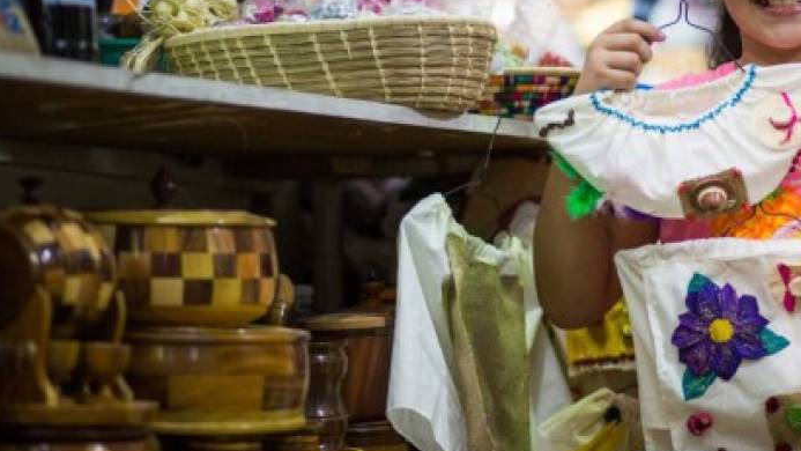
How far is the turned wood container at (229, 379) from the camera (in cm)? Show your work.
Edges: (128, 380), (309, 374)
Real size ≈ 23.6 cm
Size in the image = √((309 − 128)² + (380 − 374)²) = 181 px
Focal length ≈ 1580 px
Depth = focal length × real size ÷ size in the image = 1580 × 23.6 ÷ 181 = 206.0 cm
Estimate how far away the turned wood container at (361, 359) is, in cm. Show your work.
Edges: (351, 311), (351, 422)
Real size ≈ 18.3 cm
Size in the image = 422 − 311 = 111 px
Depth = focal length × real size ÷ size in the image = 1580 × 18.3 ÷ 111 = 260.5 cm
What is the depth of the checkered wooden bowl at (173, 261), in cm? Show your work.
Edges: (92, 221), (274, 222)
Real size ≈ 23.7 cm
Size in the image = √((274 − 92)² + (222 − 221)²) = 182 px
Depth = focal length × real size ÷ size in the image = 1580 × 23.7 ÷ 182 = 205.7 cm
